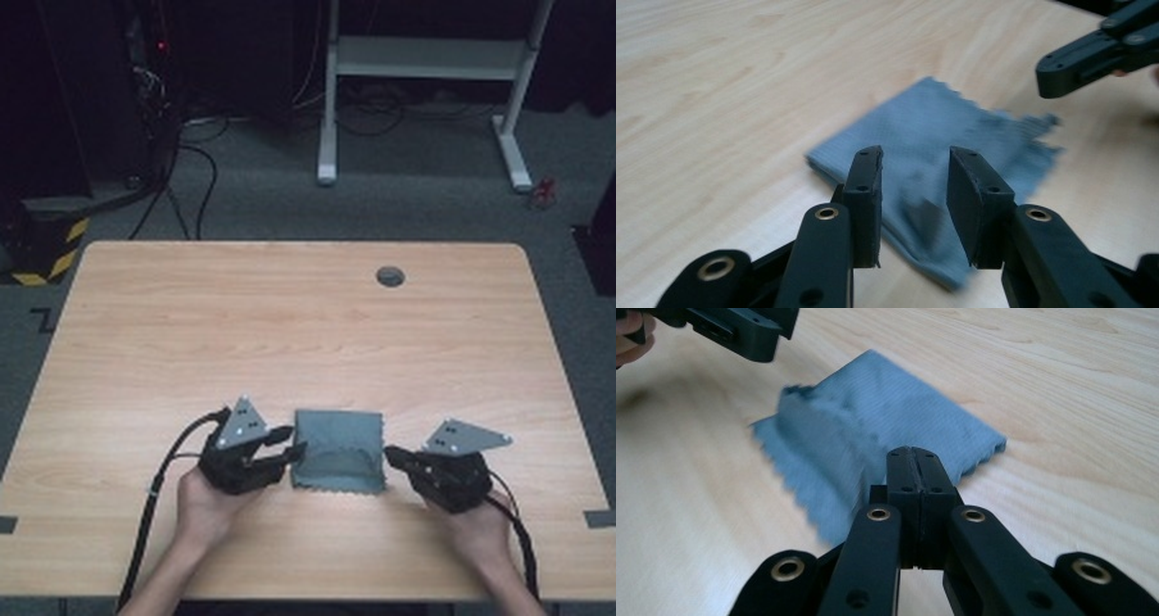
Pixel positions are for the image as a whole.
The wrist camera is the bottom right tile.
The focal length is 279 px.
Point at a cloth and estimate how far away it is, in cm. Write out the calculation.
Pixel: (885, 404)
Opposite edges: (785, 479), (946, 397)
Span in the image = √((946 - 785)² + (479 - 397)²) = 181 px
True span ≈ 11.7 cm
Depth = focal length · true span / span in the image = 279 · 11.7 / 181 = 18.0 cm
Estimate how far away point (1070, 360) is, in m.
0.223
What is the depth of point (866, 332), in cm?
26.9
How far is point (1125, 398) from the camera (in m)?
0.192
